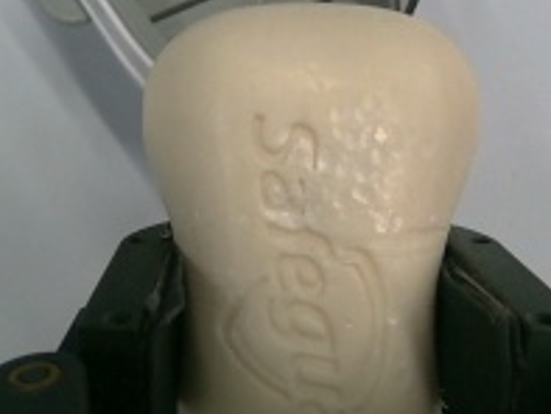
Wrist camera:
Question: Tell me the distance between the camera and point (535,88). A rough figure will do.
Answer: 9 inches

Question: Tell me the distance between the camera and point (488,43). A rough figure will do.
Answer: 9 inches

Question: Tell me the distance between the camera and point (46,334). A rough figure will do.
Answer: 7 inches

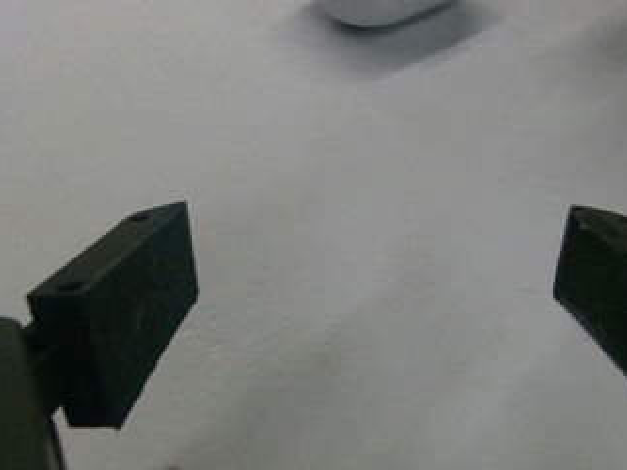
Question: Tell me the distance between the camera and point (539,118). A rough figure will do.
Answer: 9 inches

Question: Tell me the distance between the camera and point (561,210). A rough figure will do.
Answer: 7 inches

Question: Tell me the distance between the camera and point (75,30). A rough figure will do.
Answer: 11 inches

